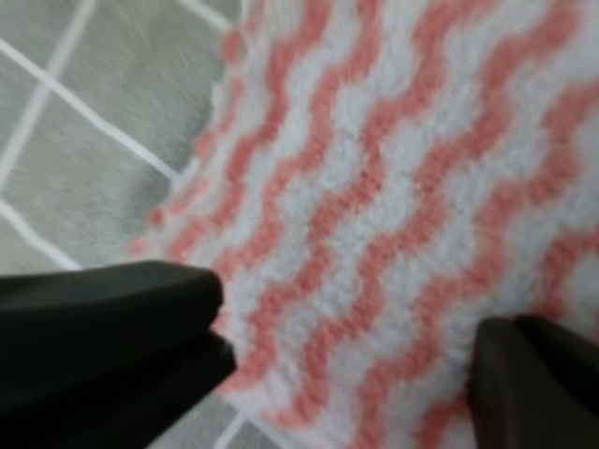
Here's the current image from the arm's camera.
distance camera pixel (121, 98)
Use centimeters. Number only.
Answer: 15.2
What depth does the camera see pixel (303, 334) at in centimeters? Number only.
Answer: 13.1
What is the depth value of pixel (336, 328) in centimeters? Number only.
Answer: 12.9
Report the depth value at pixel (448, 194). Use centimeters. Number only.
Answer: 11.9
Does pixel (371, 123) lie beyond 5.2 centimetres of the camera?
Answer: Yes.
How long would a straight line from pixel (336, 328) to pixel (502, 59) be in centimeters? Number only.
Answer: 6.7
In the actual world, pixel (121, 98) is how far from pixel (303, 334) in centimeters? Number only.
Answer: 7.9
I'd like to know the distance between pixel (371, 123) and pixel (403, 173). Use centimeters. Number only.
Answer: 1.5
